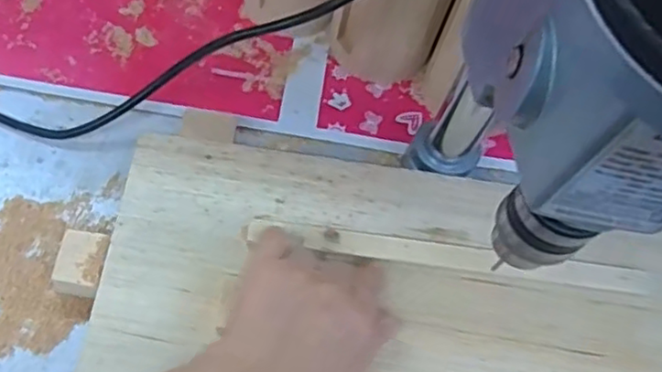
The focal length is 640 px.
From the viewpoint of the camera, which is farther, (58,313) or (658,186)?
(58,313)

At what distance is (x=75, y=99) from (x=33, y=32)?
0.07 meters

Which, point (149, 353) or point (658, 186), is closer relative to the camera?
point (658, 186)

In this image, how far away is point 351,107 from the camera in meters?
0.50

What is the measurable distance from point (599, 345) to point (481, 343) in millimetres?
69

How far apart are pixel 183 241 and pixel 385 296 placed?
0.416ft

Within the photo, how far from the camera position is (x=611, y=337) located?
0.40 meters

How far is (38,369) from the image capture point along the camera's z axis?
1.191 feet

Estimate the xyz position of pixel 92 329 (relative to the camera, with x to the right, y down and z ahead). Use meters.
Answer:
(-0.140, 0.084, 0.352)

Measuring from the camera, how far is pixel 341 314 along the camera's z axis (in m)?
0.32

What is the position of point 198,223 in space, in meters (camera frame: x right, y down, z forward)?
(-0.086, 0.024, 0.397)

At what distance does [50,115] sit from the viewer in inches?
17.86

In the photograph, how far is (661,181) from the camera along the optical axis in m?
0.20

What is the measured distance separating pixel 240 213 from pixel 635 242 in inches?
9.80

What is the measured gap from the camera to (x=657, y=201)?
0.680 feet

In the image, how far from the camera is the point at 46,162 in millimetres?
432

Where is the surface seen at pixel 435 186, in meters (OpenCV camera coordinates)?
(0.064, 0.002, 0.435)

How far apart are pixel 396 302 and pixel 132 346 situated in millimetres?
158

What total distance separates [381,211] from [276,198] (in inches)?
2.65

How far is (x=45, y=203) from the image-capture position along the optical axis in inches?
16.42
